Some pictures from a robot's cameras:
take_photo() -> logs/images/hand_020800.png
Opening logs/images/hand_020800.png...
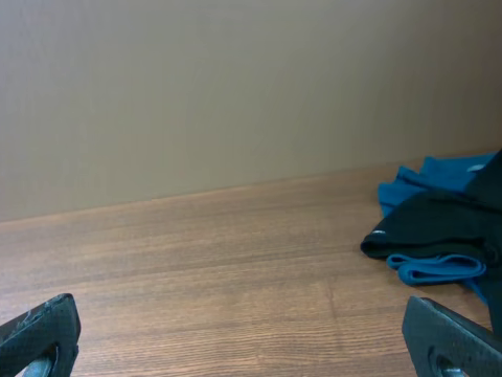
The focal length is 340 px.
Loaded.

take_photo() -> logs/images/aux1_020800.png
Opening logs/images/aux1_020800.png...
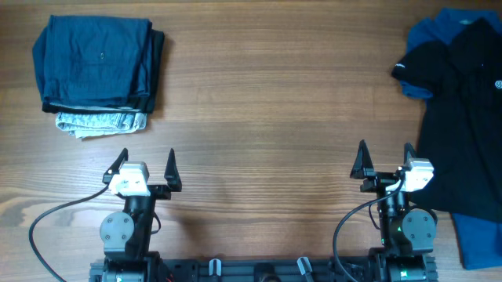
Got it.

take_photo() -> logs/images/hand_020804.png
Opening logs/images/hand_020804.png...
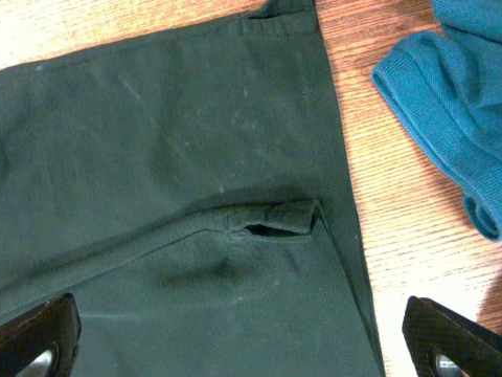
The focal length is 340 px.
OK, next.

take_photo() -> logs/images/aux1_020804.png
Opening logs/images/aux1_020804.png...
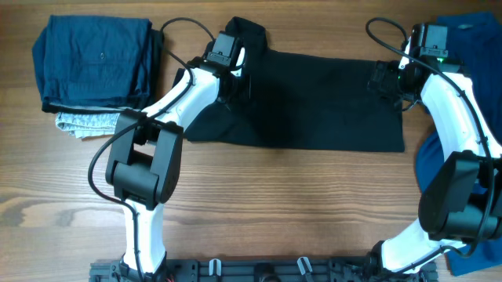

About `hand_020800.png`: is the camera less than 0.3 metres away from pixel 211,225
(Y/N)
N
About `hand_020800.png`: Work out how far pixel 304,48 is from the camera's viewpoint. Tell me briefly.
The z-distance from the camera to pixel 304,48 is 0.540 metres.
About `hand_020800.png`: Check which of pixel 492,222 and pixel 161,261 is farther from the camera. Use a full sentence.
Between pixel 492,222 and pixel 161,261, the object deeper in the scene is pixel 161,261.
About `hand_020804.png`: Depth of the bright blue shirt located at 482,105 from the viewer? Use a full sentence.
The camera's distance to the bright blue shirt located at 482,105 comes out to 0.180 metres.
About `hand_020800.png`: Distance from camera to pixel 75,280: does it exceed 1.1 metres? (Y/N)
N
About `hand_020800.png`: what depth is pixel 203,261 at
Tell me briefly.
The z-distance from the camera to pixel 203,261 is 0.442 metres.
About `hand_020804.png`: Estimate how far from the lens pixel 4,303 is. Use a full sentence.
From where the picture was taken, pixel 4,303 is about 0.204 metres away.
